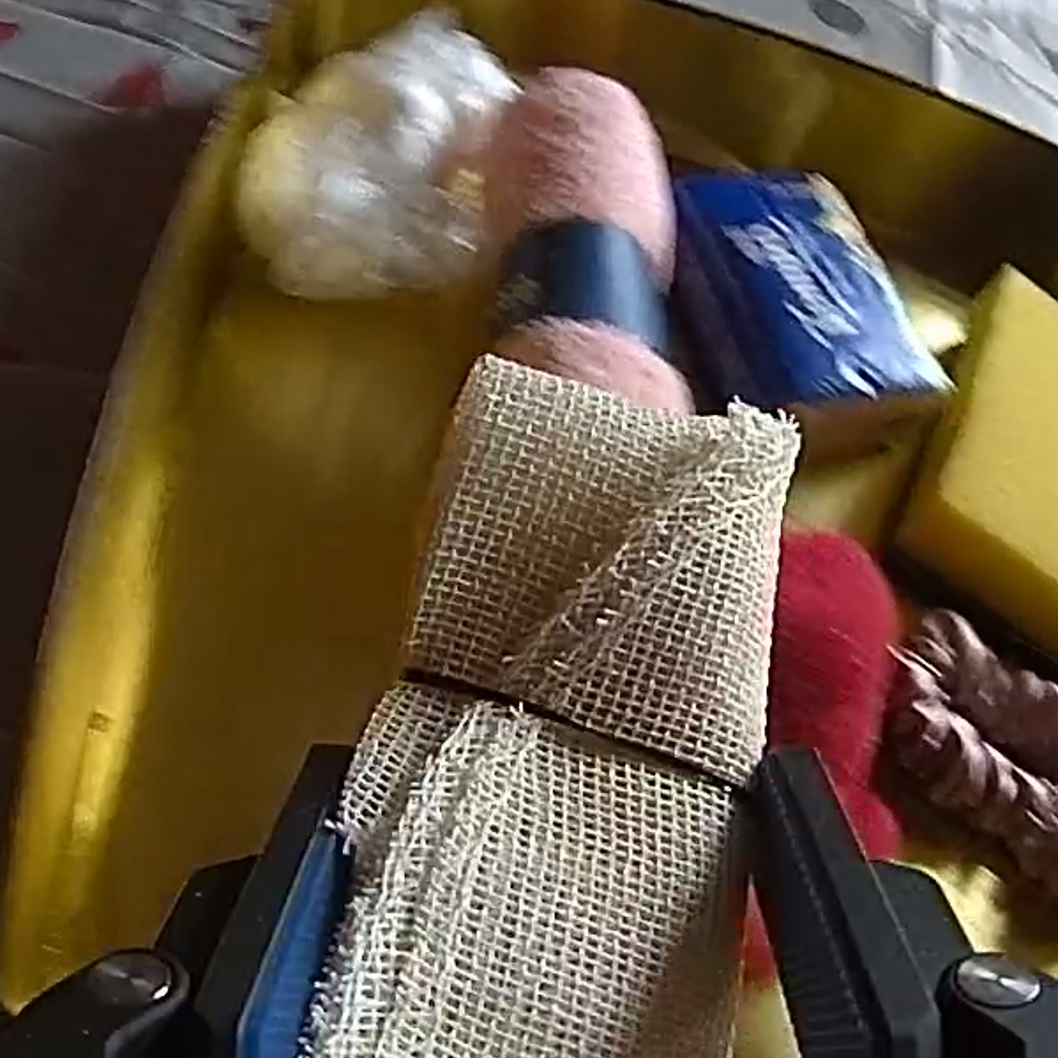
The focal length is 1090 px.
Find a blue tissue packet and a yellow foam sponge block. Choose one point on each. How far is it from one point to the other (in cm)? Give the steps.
Blue tissue packet: pixel (793, 313), depth ≈ 25.2 cm
Yellow foam sponge block: pixel (1039, 513), depth ≈ 24.2 cm
Offset in the image plane ≈ 7.6 cm
Depth offset = 25.2 - 24.2 = 1.0 cm
Straight-line distance = √(offset in the image plane² + depth offset²) = √(7.6² + 1.0²) = 7.7 cm
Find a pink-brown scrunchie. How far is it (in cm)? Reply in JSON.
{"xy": [989, 735], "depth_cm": 23.0}
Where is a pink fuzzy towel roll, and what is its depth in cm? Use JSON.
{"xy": [578, 177], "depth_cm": 23.3}
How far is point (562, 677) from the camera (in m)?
0.12
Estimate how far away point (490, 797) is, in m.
0.11
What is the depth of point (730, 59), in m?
0.30
